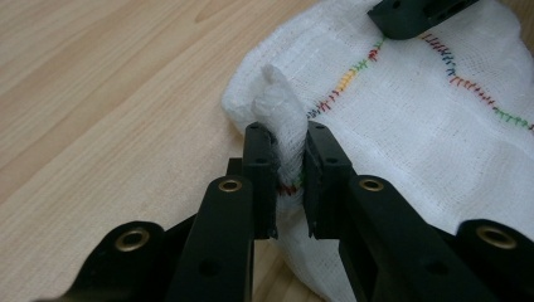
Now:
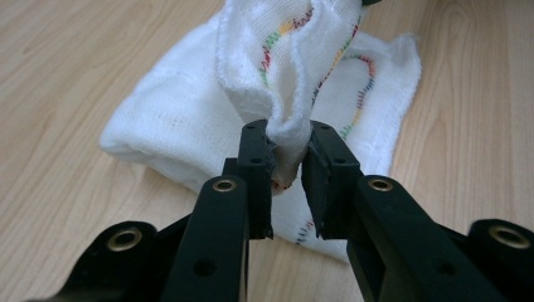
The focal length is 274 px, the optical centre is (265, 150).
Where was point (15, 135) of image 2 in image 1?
[186, 159]
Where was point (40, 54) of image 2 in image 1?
[218, 30]
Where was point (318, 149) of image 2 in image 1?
on the gripper
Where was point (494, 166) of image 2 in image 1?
out of view
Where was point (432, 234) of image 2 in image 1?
on the gripper
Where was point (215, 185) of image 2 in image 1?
on the gripper
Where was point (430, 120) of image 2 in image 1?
out of view
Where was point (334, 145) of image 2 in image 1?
on the gripper
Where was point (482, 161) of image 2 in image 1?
out of view
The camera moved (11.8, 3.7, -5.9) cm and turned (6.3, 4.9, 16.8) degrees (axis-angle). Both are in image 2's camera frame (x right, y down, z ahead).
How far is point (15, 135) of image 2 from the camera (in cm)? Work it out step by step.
Same point in image 1: (186, 159)
Lens distortion: small
With the camera's turn undone = (186, 159) rotated by (-6.3, -4.9, -16.8) degrees = (170, 217)
Shift in x = 170 - 15 = 155 px
Pixels from centre = 170 - 265 = -95 px
Depth = (focal length * move right - pixels from centre * move ahead) / shift = (274 * 11.8 - (-95) * (-5.9)) / 155 = (3233.2 - 560.5) / 155 = 2672.7 / 155 = 17.2 cm
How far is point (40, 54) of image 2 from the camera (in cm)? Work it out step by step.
Same point in image 1: (218, 30)
Lens distortion: small
With the camera's turn undone = (218, 30) rotated by (-6.3, -4.9, -16.8) degrees = (168, 83)
Shift in x = 168 - 40 = 128 px
Pixels from centre = 168 - 265 = -97 px
Depth = (focal length * move right - pixels from centre * move ahead) / shift = (274 * 11.8 - (-97) * (-5.9)) / 128 = (3233.2 - 572.3) / 128 = 2660.9 / 128 = 20.8 cm
